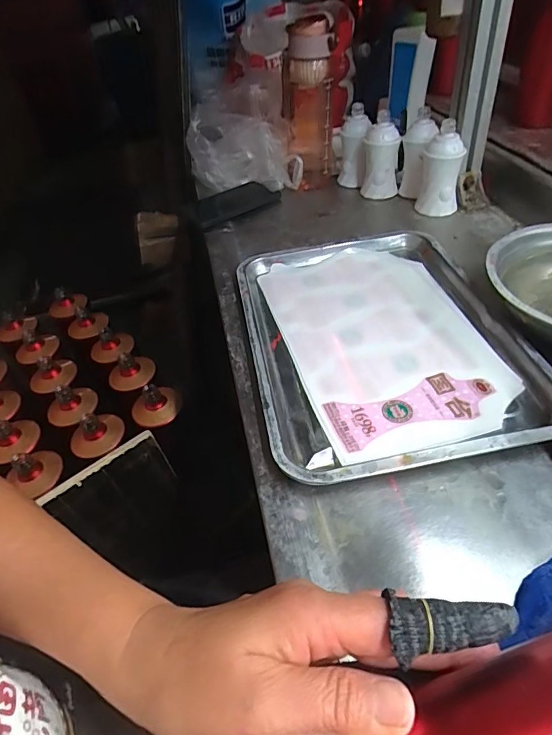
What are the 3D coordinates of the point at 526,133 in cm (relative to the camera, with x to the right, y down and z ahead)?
(44.6, -41.7, 79.0)

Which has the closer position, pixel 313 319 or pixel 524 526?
pixel 524 526

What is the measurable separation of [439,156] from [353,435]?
0.431 m

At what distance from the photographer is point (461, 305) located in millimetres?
490

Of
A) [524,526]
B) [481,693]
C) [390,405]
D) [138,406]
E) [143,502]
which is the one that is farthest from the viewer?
[138,406]

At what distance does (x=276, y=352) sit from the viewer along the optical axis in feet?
1.521

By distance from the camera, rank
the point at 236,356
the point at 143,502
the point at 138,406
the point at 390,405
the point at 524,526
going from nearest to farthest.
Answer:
the point at 524,526 < the point at 390,405 < the point at 236,356 < the point at 143,502 < the point at 138,406

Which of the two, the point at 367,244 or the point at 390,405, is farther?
the point at 367,244

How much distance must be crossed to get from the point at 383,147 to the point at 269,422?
0.502 meters

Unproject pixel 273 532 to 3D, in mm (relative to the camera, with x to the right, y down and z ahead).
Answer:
(-2, 120, 323)

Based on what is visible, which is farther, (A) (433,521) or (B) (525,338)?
(B) (525,338)

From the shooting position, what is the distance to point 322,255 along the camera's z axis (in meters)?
0.579

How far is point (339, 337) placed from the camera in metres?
0.470

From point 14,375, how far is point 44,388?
17.6 centimetres

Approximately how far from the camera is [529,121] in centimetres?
77.9

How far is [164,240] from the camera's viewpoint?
92.6cm

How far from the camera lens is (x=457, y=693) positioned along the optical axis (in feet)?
0.568

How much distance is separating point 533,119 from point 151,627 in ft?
3.104

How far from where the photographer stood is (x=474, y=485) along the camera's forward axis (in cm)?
34.1

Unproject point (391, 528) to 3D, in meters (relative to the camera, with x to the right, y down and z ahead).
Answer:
(0.084, 0.117, 0.324)

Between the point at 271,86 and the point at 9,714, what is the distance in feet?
2.626

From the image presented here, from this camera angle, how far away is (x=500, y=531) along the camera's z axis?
31.4 cm

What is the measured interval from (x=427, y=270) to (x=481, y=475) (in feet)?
0.926
